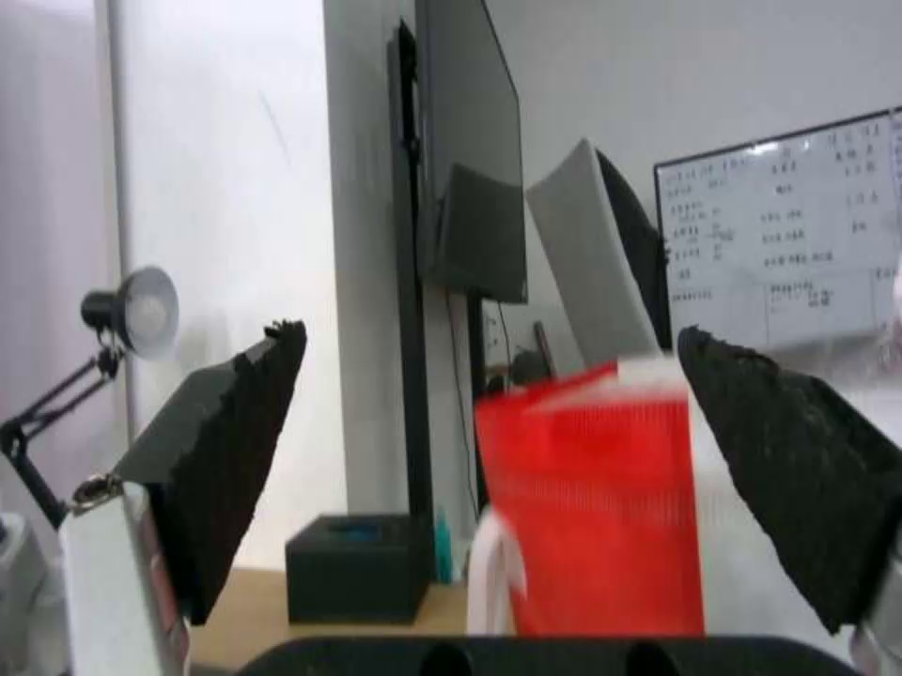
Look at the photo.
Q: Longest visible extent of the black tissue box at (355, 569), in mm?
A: 235 millimeters
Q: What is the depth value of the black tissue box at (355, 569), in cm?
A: 69 centimeters
